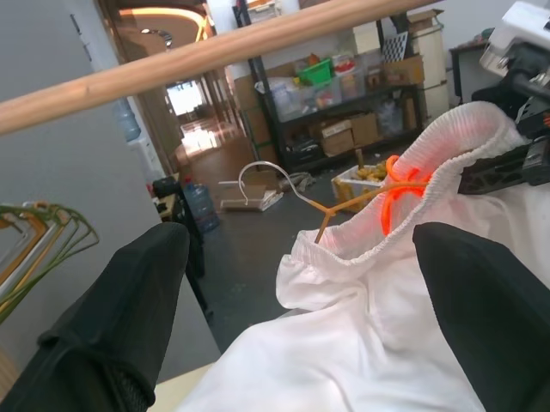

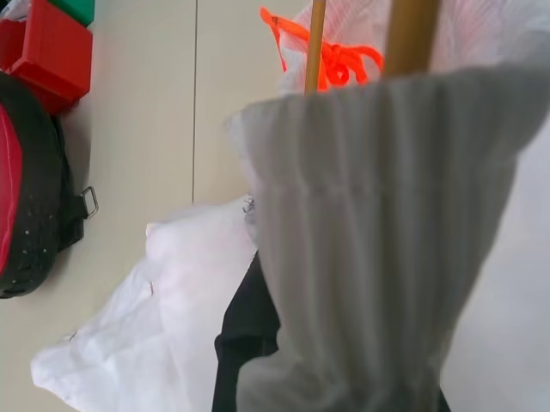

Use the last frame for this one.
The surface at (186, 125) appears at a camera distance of 312 millimetres.
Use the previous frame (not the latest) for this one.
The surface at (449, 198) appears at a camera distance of 232 millimetres.
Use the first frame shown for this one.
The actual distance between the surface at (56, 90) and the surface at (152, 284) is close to 289 millimetres.
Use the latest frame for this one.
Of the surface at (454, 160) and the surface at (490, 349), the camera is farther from the surface at (490, 349).
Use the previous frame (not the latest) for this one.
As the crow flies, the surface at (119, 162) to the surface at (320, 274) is 727 millimetres.
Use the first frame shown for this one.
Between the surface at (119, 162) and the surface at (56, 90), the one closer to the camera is the surface at (56, 90).
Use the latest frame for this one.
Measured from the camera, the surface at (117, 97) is 384 millimetres away.
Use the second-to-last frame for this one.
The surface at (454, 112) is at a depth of 215 millimetres.
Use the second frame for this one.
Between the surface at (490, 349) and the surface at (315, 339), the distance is 144 millimetres.
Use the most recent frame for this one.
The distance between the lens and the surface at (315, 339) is 65 millimetres.
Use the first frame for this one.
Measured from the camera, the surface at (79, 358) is 58 millimetres away.
